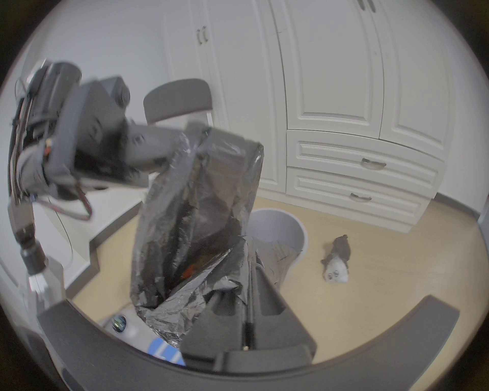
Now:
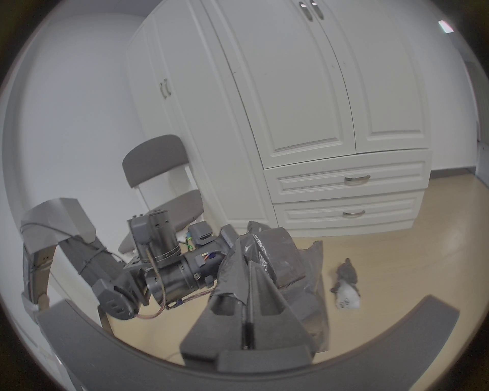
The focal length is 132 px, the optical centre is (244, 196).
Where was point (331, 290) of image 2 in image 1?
[322, 261]
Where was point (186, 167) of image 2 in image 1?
[208, 113]
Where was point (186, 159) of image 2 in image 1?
[209, 106]
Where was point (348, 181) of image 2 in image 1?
[365, 162]
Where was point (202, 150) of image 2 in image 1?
[228, 99]
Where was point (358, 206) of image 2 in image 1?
[366, 191]
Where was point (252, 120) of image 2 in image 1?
[288, 79]
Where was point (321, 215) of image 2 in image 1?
[330, 190]
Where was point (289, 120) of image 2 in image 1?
[323, 88]
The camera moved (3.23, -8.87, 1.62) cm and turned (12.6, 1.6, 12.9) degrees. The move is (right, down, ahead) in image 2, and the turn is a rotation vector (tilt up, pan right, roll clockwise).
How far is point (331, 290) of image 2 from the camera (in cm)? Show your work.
Match in image 1: (322, 261)
Lens distortion: too large to triangulate
Depth by eye ≈ 39.9 cm
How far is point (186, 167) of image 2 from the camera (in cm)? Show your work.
Match in image 1: (208, 113)
Lens distortion: too large to triangulate
Depth by eye ≈ 72.5 cm
